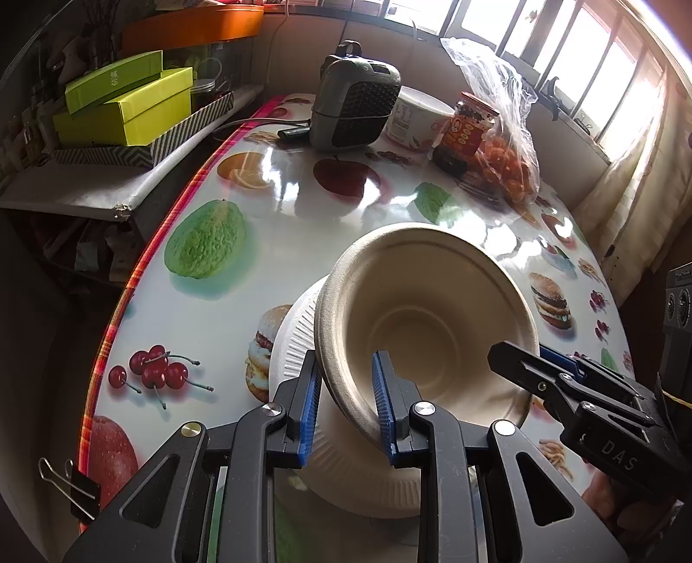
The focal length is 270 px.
Give me the depth of point [255, 101]. (in centimetres) Round it. Reply in plain English.
=> I'd estimate 48 centimeters.
Okay, point [380, 225] versus point [413, 115]: which one's closer to the camera? Reply in plain English.
=> Point [380, 225] is nearer the lens.
Work out how far point [413, 115] is from point [502, 237]. (in centimetres) Round it. Reply in plain English.
=> 23 centimeters or so.
Please give distance of point [255, 101] from point [391, 398]. (in centimetres) Round it. Reply in plain English.
=> Estimated: 66 centimeters.
What's the difference between how far point [366, 66] is and how far point [391, 398] is from the camera? (in centimetres) Round it. Reply in plain English.
=> About 13 centimeters.
please estimate depth for point [192, 127]
(in centimetres) Round it. Reply in plain English.
=> 29 centimeters or so.
From the camera, how far is point [502, 237]? (in centimetres) Round it. Reply in plain English.
=> 31 centimeters or so.
